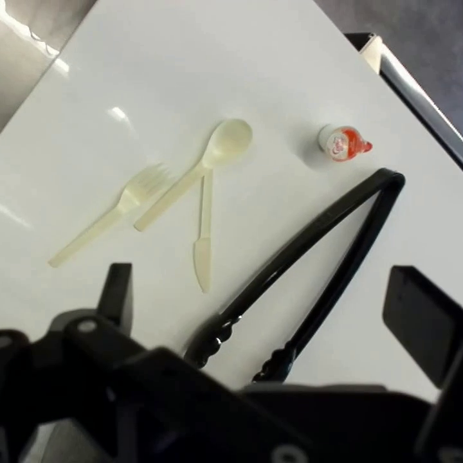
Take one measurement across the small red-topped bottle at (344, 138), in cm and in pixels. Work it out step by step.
Real span ≈ 3.2 cm
Edges: (344, 126), (344, 161)
Apparent span = 161 − 126 = 35 px
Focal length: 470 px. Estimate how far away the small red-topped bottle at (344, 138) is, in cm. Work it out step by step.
Depth = focal length × real span / apparent span = 470 × 3.2 / 35 = 43.0 cm
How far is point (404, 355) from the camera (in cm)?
58.6
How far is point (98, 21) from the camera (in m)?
0.39
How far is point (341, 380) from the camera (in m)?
0.58
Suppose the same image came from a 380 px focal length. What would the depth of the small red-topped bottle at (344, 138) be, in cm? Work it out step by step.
Depth = focal length × real span / apparent span = 380 × 3.2 / 35 = 34.7 cm
